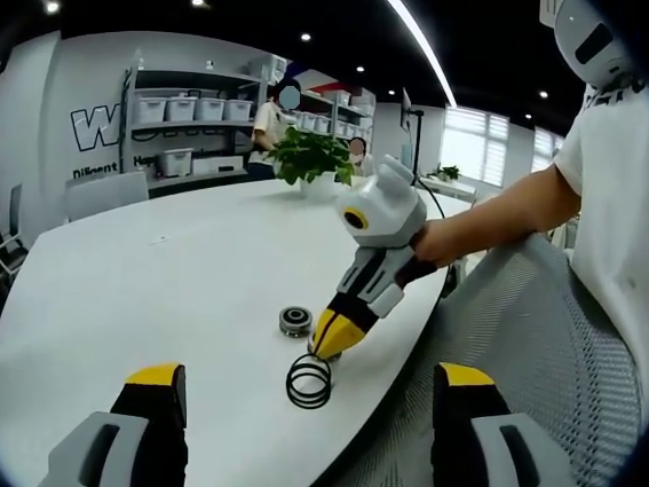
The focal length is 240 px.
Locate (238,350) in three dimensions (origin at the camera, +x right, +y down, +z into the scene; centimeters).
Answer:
(-9.9, 12.2, 24.7)

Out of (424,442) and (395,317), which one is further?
(395,317)

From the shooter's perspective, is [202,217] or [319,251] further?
[202,217]

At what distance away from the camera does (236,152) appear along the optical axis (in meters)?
2.77

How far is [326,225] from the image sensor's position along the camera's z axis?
2.302ft

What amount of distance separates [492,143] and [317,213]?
5611 millimetres

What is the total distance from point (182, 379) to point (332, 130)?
393.3 centimetres

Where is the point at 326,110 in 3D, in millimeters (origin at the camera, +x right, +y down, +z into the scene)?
(47, -2285, 3724)

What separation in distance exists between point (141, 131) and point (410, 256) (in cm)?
243.1

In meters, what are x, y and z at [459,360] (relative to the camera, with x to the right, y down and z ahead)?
(0.152, 0.128, 0.217)

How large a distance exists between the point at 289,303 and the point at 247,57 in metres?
3.55

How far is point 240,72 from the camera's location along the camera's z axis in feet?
8.22

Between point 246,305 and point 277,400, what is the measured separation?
0.530 ft

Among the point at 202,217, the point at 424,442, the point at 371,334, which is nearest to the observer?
the point at 424,442

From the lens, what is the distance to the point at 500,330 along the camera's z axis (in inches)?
7.45

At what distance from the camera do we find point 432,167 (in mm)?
5204

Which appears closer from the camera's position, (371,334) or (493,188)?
(371,334)

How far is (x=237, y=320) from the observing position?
29.5 centimetres

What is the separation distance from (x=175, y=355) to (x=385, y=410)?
248 mm

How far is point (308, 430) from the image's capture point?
167 millimetres

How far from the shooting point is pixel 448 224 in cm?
24.4

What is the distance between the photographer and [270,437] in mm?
155

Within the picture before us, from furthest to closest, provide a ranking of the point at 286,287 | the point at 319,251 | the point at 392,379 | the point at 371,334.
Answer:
1. the point at 319,251
2. the point at 286,287
3. the point at 371,334
4. the point at 392,379
